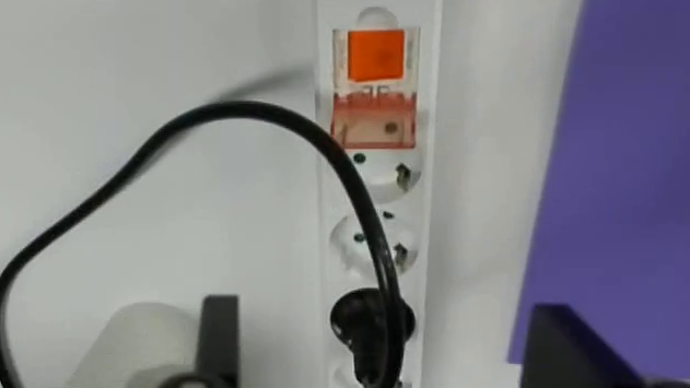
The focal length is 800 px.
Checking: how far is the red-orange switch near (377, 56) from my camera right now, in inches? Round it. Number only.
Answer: 12
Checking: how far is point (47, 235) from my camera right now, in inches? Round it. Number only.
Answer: 16
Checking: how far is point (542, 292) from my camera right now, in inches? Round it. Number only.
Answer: 17
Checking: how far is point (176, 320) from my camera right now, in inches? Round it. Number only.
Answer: 17
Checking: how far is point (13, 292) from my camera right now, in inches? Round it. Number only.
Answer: 17
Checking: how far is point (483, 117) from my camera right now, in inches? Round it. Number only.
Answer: 15
